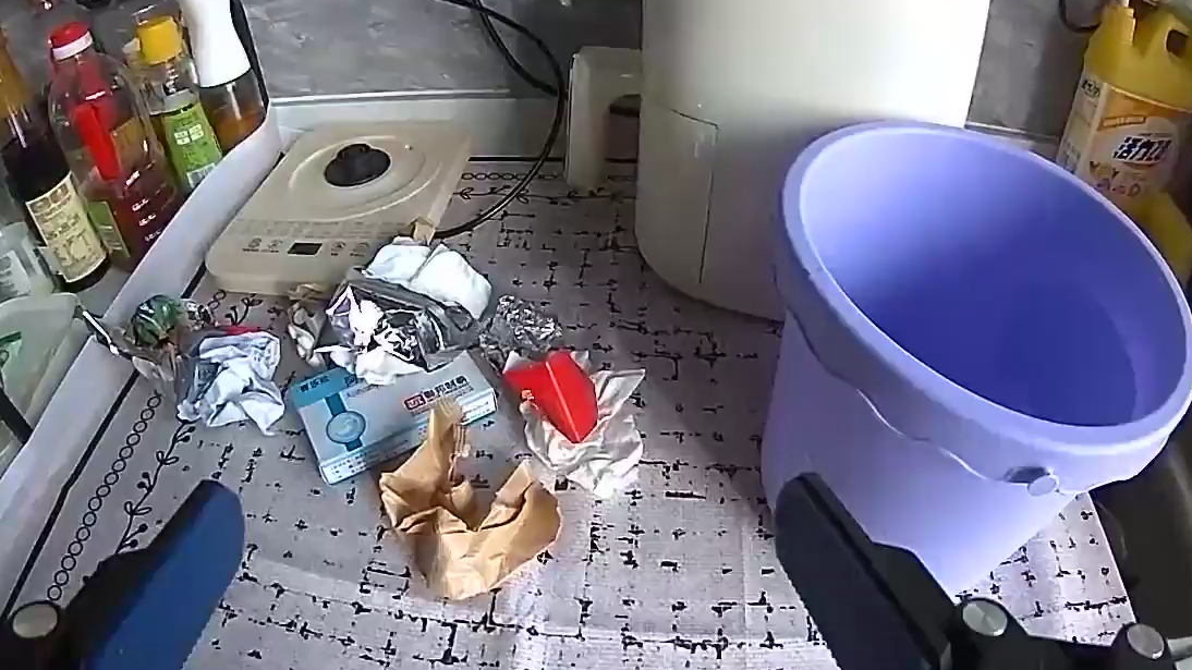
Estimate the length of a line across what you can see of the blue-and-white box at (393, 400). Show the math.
Physical size ≈ 10.3 cm
Opposite edges: (308, 435), (479, 367)
Apparent size = √((479 - 308)² + (435 - 367)²) = 184 px
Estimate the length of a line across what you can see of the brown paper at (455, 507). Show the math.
Physical size ≈ 7.5 cm
Opposite edges: (402, 465), (524, 562)
Apparent size = √((524 - 402)² + (562 - 465)²) = 156 px
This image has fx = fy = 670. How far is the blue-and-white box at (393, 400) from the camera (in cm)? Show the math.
Distance from the camera = focal length × physical size / apparent size = 670 × 10.3 / 184 = 37.5 cm
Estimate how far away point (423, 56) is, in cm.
57.8
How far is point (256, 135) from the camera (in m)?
0.59
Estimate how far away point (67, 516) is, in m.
0.34
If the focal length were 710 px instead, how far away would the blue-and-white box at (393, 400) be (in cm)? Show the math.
Distance from the camera = focal length × physical size / apparent size = 710 × 10.3 / 184 = 39.7 cm
